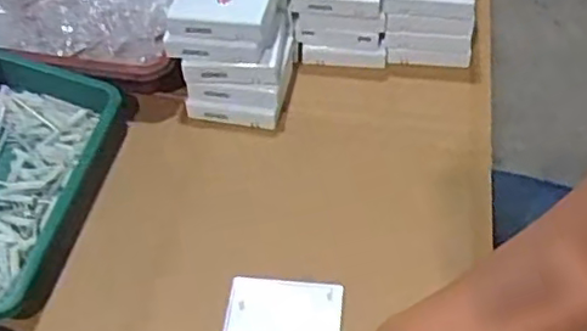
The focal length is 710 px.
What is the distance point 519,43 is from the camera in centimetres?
195.9

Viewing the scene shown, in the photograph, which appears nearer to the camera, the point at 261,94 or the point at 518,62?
the point at 261,94

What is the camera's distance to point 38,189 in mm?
604

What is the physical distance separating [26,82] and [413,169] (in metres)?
0.362

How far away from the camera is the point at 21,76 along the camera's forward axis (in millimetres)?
644

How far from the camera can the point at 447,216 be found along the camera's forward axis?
2.057 feet

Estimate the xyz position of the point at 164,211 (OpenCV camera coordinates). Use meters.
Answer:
(-0.112, 0.039, 0.628)

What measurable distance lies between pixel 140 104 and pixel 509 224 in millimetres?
364

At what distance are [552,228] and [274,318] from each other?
0.733ft

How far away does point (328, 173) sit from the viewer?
66.2 cm

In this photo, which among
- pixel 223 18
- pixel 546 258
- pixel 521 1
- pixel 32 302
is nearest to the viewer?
pixel 546 258

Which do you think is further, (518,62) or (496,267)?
(518,62)

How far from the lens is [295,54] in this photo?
73.5cm

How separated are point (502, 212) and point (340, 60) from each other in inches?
8.84

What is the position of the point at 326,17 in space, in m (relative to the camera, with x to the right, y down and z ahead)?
(0.032, -0.145, 0.684)

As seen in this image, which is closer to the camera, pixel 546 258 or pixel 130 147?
pixel 546 258

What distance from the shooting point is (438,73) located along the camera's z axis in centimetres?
71.2

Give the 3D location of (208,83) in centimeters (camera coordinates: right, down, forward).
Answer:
(-7.7, -7.5, 64.9)

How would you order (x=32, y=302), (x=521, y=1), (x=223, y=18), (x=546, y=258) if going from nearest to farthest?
(x=546, y=258) < (x=32, y=302) < (x=223, y=18) < (x=521, y=1)

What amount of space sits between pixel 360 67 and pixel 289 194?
0.162m

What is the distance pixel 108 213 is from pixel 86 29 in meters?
0.224

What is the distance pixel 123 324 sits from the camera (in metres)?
0.554

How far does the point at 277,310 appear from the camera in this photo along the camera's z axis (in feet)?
1.785
